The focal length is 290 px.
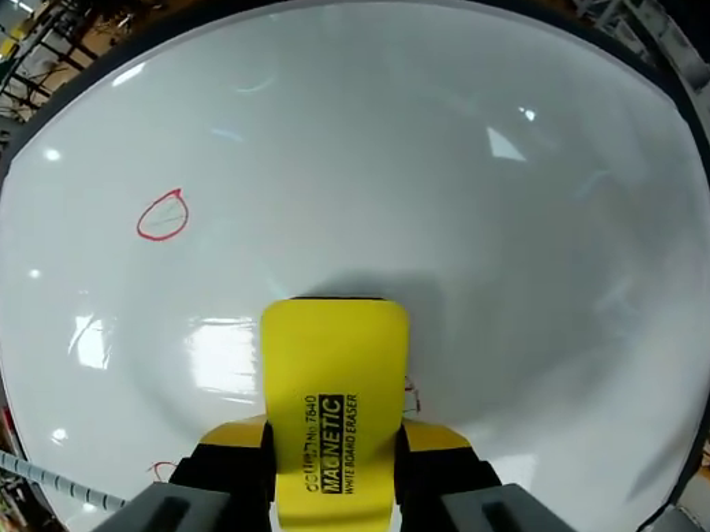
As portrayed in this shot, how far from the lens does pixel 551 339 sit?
0.11 m

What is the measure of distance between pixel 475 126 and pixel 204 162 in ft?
0.45

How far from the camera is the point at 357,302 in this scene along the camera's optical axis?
83 mm

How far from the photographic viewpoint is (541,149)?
0.392 ft

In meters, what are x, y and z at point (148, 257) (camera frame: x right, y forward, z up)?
(-0.109, 0.125, 0.007)

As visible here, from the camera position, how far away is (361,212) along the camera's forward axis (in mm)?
121

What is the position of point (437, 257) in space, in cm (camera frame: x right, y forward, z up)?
(3.4, 11.8, 0.4)

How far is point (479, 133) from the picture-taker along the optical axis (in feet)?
0.40

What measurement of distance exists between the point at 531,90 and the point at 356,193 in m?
0.13

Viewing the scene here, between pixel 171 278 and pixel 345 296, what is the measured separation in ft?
0.29

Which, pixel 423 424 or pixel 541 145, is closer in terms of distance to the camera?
pixel 423 424

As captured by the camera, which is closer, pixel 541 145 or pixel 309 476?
pixel 309 476

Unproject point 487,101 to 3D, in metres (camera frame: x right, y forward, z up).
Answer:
(0.070, 0.123, 0.088)

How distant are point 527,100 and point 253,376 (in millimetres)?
204

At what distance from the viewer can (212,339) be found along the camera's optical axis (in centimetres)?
12.0

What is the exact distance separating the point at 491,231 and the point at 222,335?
0.428ft

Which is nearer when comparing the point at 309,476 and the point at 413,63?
the point at 309,476

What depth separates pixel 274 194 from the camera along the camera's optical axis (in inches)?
4.86

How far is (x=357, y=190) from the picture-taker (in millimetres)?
122

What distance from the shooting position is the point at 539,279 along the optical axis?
0.378ft

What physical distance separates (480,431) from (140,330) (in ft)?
0.60
